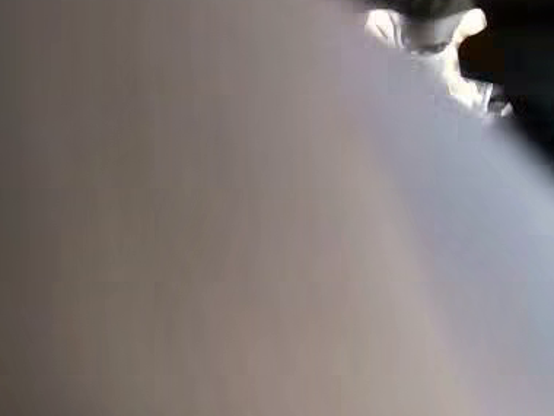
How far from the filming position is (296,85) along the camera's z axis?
6.5 cm

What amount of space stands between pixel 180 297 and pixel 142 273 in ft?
0.053

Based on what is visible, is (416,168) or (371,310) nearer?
(371,310)

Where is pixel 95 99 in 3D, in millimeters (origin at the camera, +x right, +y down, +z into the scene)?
(-15, -9, 45)

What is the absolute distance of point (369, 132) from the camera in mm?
81

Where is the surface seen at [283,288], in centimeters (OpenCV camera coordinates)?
(0.1, 0.7, 3.9)

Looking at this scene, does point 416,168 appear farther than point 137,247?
Yes

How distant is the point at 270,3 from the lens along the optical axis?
0.248 ft

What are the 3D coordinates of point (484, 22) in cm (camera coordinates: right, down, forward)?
(2.7, -2.4, 6.1)

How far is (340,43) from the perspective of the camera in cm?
8.0

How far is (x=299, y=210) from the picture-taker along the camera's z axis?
4.2 cm

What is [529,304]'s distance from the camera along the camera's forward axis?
67 mm

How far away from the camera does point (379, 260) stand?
1.76 inches

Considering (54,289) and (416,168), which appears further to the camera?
(416,168)

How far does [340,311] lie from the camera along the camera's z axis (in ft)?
0.127

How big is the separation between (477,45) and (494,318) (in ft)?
0.122

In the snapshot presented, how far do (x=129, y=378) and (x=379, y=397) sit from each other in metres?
0.021

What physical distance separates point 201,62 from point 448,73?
45 mm

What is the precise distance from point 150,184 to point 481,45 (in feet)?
0.158

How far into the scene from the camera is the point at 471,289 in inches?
2.46
